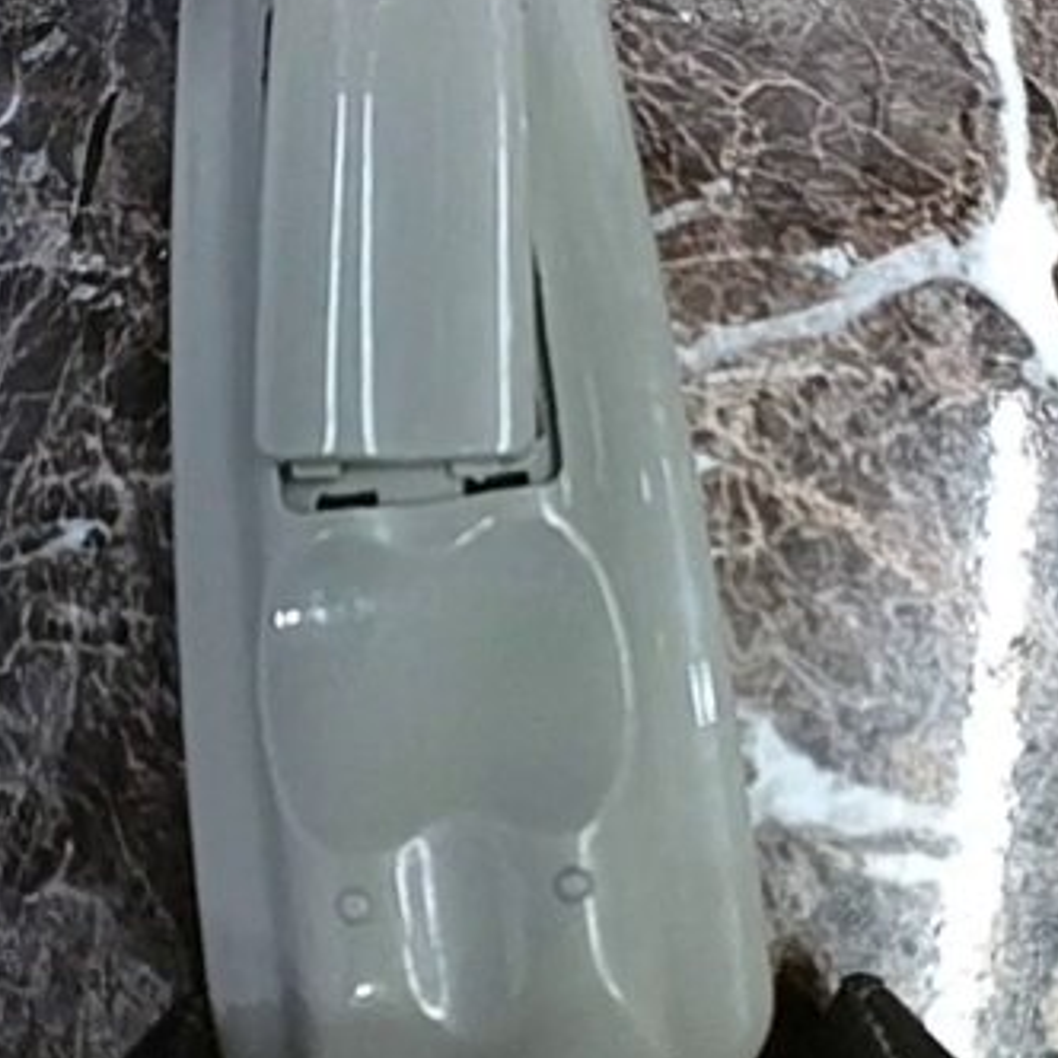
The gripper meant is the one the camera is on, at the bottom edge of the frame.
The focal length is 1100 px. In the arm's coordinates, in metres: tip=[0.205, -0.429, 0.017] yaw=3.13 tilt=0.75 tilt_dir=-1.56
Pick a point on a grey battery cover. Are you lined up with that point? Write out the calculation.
Grey battery cover: at (399, 205)
Spot straight below the gripper: (532, 1043)
Gap right in the image ~ -0.009 m
Gap up in the image ~ 0.073 m
Image right, in the arm's axes = (cos(yaw), sin(yaw)) = (cos(3.13), sin(3.13)) = (-1.000, 0.012)
Image up, in the arm's axes = (-sin(yaw), cos(yaw)) = (-0.012, -1.000)
Move = gap right * image right + gap up * image up = -0.009 * (-1.000, 0.012) + 0.073 * (-0.012, -1.000) = (0.008, -0.073) m
Goal = tip + move = (0.205, -0.429) + (0.008, -0.073) = (0.213, -0.502) m
Distance to move = sqrt(0.008**2 + (-0.073)**2) = 0.073 m
Lined up (within 0.02 m)? 0.073 >= 0.02, so no
